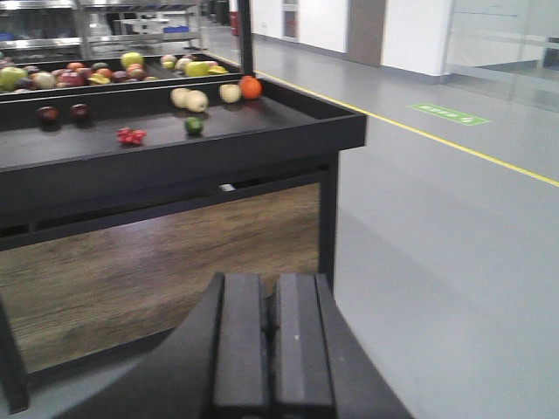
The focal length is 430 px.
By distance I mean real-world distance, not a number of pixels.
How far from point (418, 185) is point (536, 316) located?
1.145 m

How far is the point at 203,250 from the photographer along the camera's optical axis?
4.187 feet

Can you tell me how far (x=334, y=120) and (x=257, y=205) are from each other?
339 mm

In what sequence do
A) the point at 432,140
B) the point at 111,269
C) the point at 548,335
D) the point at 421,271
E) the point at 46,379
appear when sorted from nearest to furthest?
the point at 111,269
the point at 46,379
the point at 548,335
the point at 421,271
the point at 432,140

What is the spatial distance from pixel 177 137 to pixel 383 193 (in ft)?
4.999

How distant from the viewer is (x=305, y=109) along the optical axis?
60.30 inches

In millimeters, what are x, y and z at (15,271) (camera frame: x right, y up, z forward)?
(-622, -201, 1061)

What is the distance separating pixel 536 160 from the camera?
2957 mm

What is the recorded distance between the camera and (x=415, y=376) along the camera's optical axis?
1.320 m

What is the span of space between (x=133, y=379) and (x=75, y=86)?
1.885m

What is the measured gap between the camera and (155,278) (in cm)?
124.0

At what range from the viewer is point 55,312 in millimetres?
1145

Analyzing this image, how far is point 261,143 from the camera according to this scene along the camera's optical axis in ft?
3.753

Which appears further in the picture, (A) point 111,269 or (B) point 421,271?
(B) point 421,271

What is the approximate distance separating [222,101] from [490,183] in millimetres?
1789

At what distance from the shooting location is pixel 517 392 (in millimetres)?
1265

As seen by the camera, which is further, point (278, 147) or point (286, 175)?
point (286, 175)

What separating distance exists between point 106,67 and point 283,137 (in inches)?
56.18

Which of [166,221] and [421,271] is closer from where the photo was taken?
[166,221]

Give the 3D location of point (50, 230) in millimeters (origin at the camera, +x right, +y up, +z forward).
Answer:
(-535, -98, 1057)

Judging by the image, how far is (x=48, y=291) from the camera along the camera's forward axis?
3.660 feet

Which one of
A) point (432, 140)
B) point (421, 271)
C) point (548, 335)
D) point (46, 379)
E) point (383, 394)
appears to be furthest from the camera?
point (432, 140)

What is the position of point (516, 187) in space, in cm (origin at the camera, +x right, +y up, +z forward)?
(146.0, 1.7, 255.5)
